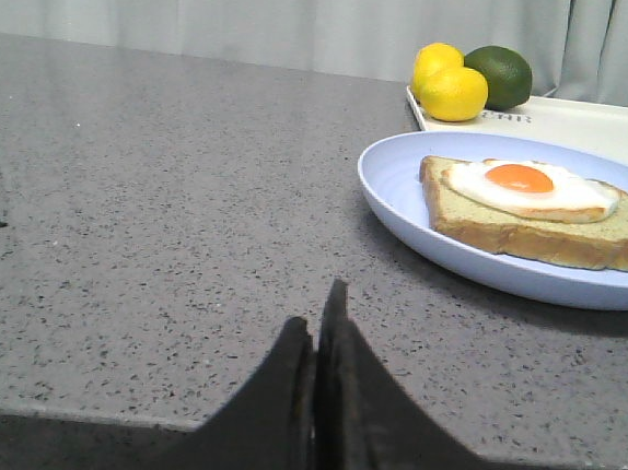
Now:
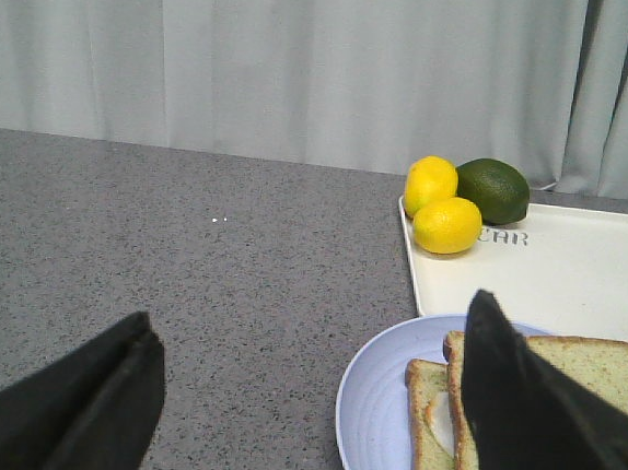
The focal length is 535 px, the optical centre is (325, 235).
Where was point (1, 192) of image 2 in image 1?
[23, 70]
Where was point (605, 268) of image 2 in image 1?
[607, 138]
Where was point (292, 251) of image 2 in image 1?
[305, 115]
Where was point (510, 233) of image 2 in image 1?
[514, 115]
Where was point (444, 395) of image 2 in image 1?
[460, 164]
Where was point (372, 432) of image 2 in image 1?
[391, 201]
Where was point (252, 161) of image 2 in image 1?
[261, 68]
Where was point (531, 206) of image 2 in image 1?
[533, 97]
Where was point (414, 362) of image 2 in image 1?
[428, 157]
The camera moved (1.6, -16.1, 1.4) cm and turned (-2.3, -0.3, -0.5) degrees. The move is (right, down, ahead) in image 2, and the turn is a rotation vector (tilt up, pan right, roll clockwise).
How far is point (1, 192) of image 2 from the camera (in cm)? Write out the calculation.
Match in image 1: (23, 70)
Lens distortion: small
With the camera's turn undone = (23, 70) rotated by (2.3, 0.3, 0.5) degrees = (24, 44)
Disparity in y = 44 - 192 = -148 px
Pixels from centre = 44 - 235 = -191 px
Depth = (focal length · move down - pixels from centre · move ahead) / disparity = (535 · (-16.1) - (-191) · 1.4) / (-148) = (-8613.5 - (-267.4)) / (-148) = -8346.1 / (-148) = 56.4 cm
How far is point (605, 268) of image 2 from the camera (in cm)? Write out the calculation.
Match in image 1: (607, 138)
Lens distortion: small
With the camera's turn undone = (607, 138) rotated by (2.3, 0.3, 0.5) degrees = (614, 118)
Disparity in y = 118 - 268 = -150 px
Pixels from centre = 118 - 235 = -117 px
Depth = (focal length · move down - pixels from centre · move ahead) / disparity = (535 · (-16.1) - (-117) · 1.4) / (-150) = (-8613.5 - (-163.8)) / (-150) = -8449.7 / (-150) = 56.3 cm
